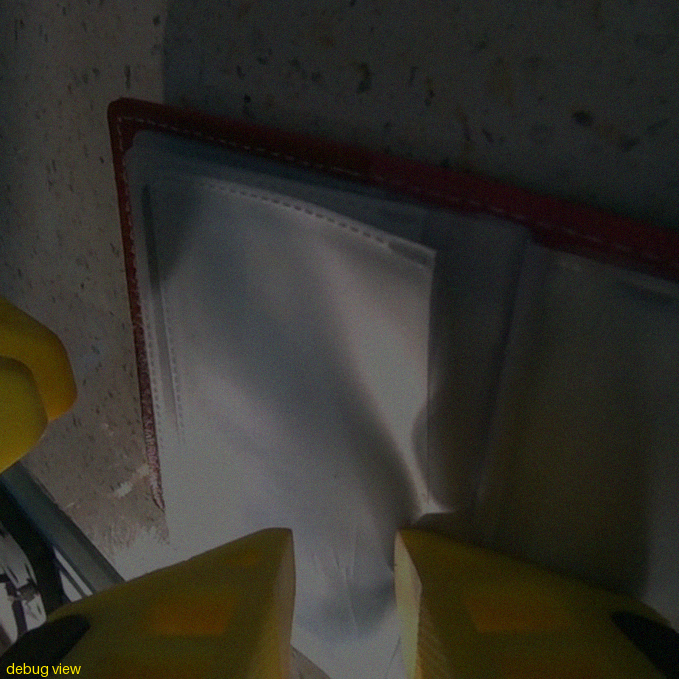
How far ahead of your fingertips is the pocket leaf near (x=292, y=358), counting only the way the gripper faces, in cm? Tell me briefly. The pocket leaf near (x=292, y=358): 1.3 cm.
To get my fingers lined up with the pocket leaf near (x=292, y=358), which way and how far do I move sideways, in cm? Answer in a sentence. My estimate is 0.9 cm to the left.
